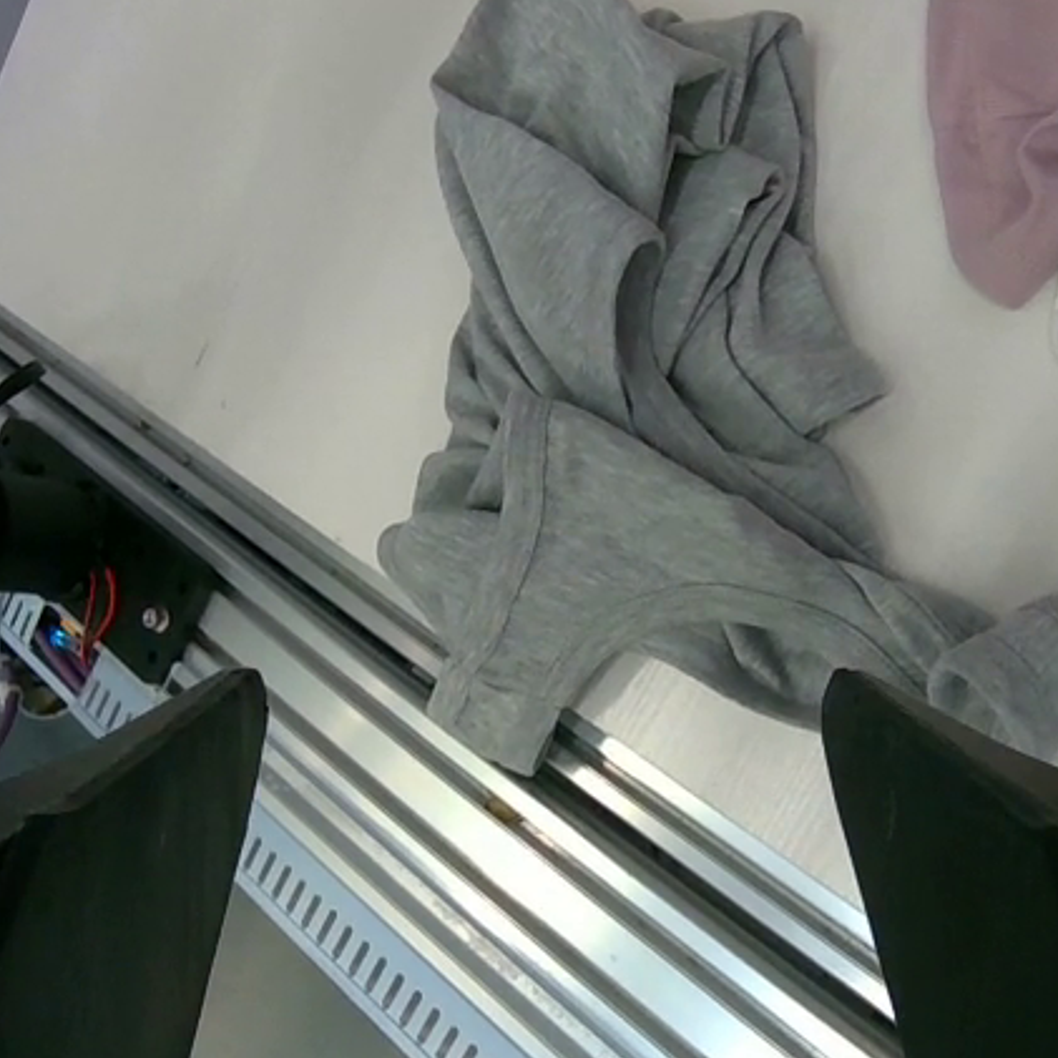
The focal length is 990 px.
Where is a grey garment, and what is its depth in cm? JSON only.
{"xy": [634, 491], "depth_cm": 33.4}
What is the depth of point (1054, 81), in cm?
32.5
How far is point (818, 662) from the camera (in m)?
0.349
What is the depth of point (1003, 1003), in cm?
9.2
